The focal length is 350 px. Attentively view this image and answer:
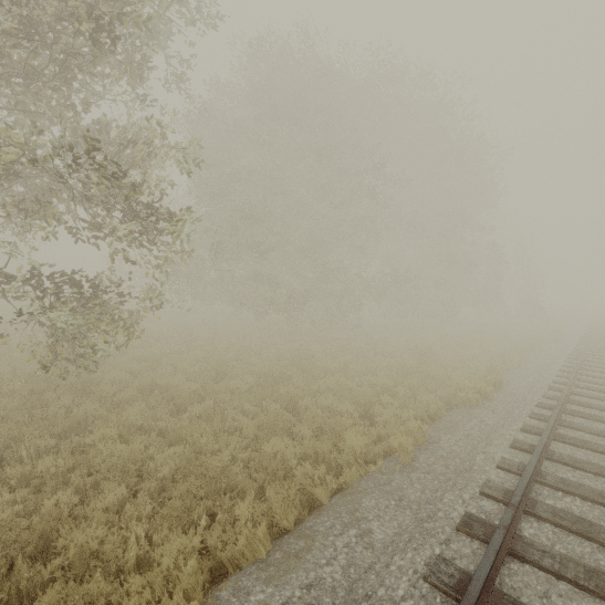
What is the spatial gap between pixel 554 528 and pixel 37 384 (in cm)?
1090

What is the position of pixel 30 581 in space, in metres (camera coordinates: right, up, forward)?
(-2.99, -3.06, 4.05)

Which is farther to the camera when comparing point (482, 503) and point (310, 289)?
point (310, 289)

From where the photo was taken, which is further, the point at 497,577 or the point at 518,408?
the point at 518,408

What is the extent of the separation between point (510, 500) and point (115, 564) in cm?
495

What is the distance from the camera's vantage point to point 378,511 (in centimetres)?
495

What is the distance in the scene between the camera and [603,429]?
754 centimetres

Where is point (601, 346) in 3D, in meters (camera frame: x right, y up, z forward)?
(15.17, -2.20, 17.90)

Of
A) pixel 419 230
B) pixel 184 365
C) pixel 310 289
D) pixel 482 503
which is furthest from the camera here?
pixel 419 230

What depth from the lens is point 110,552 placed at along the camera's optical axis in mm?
4273

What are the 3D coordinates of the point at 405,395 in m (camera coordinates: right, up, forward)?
(3.02, -2.70, 10.47)

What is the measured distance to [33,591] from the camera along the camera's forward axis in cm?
407

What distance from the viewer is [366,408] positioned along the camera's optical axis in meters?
9.34

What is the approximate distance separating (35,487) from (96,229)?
4.88m

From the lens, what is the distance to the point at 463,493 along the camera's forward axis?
5193mm

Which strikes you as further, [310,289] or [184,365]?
[310,289]

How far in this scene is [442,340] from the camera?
19772 millimetres

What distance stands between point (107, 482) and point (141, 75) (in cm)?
823

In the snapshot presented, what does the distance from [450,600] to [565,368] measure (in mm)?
12689

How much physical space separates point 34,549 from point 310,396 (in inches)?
234

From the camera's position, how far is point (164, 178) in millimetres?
7081

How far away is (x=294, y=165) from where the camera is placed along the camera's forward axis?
17873 millimetres

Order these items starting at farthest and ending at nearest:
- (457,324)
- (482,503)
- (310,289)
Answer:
(457,324)
(310,289)
(482,503)
